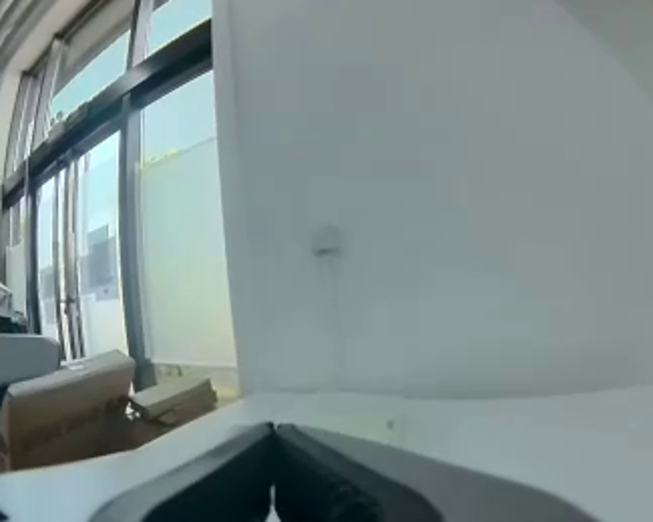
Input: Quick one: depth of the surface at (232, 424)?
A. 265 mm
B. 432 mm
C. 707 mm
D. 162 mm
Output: C. 707 mm
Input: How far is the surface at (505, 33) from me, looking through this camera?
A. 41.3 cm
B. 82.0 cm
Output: B. 82.0 cm
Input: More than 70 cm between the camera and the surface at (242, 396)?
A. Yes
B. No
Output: A. Yes
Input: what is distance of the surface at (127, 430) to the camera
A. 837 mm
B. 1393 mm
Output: A. 837 mm
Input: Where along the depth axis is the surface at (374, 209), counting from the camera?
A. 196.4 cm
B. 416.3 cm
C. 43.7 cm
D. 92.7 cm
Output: D. 92.7 cm
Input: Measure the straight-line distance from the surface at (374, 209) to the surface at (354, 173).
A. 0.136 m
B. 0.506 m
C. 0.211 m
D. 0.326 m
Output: A. 0.136 m
